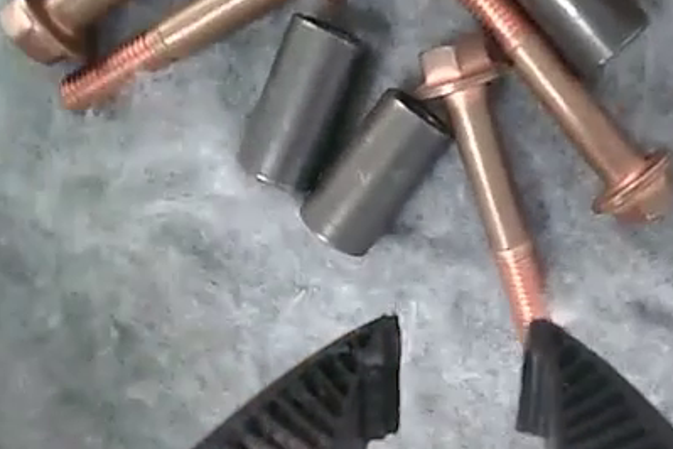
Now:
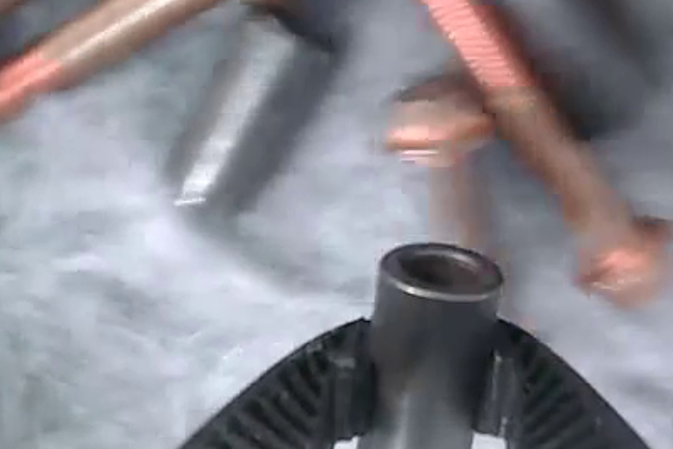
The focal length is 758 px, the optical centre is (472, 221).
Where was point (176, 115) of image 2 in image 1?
[247, 86]
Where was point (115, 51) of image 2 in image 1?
[199, 30]
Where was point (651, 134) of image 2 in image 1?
[648, 71]
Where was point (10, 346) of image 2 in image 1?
[107, 305]
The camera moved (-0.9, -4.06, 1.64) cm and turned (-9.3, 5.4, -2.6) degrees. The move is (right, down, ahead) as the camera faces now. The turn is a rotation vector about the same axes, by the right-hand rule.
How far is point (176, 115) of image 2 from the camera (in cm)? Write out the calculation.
Same point in image 1: (247, 86)
Lens distortion: small
Without the rotation = (247, 86) rotated by (9.3, -5.4, 2.6) degrees = (164, -66)
Shift in y = -66 - 115 = -181 px
Pixels from centre = -66 - 221 = -287 px
Depth = (focal length × move down - pixels from centre × move ahead) / shift = (758 × (-4.06) - (-287) × 1.64) / (-181) = (-3077.48 - (-470.68)) / (-181) = -2606.8 / (-181) = 14.4 cm
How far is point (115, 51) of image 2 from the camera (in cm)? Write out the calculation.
Same point in image 1: (199, 30)
Lens distortion: small
Without the rotation = (199, 30) rotated by (9.3, -5.4, 2.6) degrees = (109, -134)
Shift in y = -134 - 51 = -185 px
Pixels from centre = -134 - 221 = -355 px
Depth = (focal length × move down - pixels from centre × move ahead) / shift = (758 × (-4.06) - (-355) × 1.64) / (-185) = (-3077.48 - (-582.2)) / (-185) = -2495.28 / (-185) = 13.5 cm
